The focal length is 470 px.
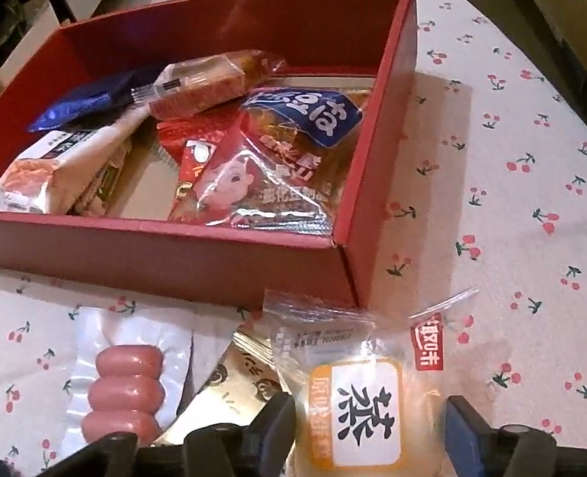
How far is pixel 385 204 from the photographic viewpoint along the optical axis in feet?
0.777

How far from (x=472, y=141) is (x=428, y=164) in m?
0.032

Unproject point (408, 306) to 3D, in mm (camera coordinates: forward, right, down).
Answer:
(208, 52, 30)

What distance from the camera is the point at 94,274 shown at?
242 mm

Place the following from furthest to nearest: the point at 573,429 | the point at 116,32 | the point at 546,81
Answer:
the point at 116,32 > the point at 546,81 > the point at 573,429

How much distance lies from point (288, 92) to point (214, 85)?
44 mm

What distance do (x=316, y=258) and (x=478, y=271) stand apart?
0.091 m

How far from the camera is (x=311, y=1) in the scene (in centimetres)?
26.8

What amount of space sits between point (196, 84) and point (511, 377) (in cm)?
22.3

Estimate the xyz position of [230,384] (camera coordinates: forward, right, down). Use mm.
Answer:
(196, -28, 62)

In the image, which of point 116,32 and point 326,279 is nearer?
point 326,279

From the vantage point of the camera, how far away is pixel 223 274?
0.196 metres

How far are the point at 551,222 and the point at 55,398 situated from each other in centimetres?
27.8

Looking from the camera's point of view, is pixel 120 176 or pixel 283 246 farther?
pixel 120 176

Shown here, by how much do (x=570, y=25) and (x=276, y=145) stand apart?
0.868 feet

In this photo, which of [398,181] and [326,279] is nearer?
[326,279]

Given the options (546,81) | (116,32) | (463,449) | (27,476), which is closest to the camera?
(463,449)

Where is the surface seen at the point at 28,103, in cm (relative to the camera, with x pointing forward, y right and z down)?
(31.7, -20.8, -10.9)

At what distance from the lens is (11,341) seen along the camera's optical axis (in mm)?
253

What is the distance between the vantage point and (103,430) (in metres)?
0.194

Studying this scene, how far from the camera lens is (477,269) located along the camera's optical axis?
0.690 feet

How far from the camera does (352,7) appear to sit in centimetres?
26.5

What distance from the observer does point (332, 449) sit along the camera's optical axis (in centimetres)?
11.7
